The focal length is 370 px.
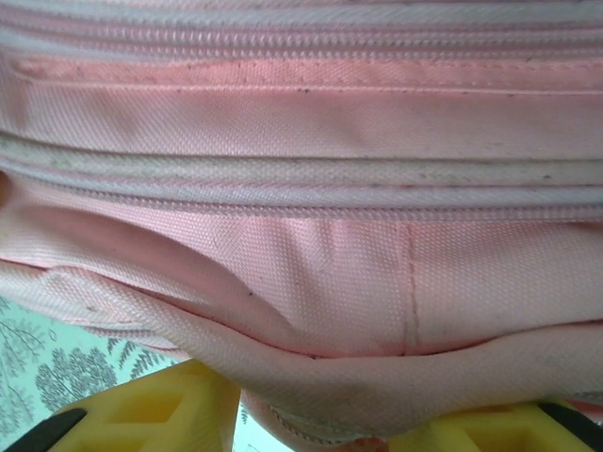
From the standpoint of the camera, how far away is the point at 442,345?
0.222 ft

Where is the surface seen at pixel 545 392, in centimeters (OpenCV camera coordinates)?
(4.1, 2.8, 6.2)

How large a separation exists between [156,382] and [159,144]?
0.05 meters

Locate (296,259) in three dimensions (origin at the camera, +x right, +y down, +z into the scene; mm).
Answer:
(-2, 7, 71)

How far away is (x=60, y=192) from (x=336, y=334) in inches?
2.61

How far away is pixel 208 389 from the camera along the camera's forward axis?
70 millimetres

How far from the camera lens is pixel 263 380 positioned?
0.07 meters

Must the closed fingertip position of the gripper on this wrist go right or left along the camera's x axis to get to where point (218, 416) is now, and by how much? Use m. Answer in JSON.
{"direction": "left", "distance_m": 0.018}

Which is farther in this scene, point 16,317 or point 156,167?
point 16,317

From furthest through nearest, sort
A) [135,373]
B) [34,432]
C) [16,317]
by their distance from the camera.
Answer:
[16,317] → [135,373] → [34,432]

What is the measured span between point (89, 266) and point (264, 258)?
0.121 ft

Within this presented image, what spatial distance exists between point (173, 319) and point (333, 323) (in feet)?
0.10

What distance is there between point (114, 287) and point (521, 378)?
0.08 metres

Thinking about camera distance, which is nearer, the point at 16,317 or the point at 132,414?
the point at 132,414

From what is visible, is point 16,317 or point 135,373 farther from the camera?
point 16,317

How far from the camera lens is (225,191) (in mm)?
71

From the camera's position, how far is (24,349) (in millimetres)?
263

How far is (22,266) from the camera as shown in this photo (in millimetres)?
83

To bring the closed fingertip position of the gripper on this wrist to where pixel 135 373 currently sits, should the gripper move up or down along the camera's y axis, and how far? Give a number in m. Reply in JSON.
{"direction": "down", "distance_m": 0.059}

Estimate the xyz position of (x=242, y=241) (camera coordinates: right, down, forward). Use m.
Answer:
(-0.012, 0.003, 0.073)

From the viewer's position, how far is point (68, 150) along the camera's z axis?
2.96 inches

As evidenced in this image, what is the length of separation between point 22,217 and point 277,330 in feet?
0.21

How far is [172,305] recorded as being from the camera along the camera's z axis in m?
0.07

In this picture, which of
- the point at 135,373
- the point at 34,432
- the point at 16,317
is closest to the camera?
the point at 34,432

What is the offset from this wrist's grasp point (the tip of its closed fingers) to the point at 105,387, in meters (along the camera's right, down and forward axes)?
(-0.130, 0.070, 0.144)

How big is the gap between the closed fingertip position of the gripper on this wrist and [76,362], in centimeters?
22.7

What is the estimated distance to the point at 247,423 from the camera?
20.5 centimetres
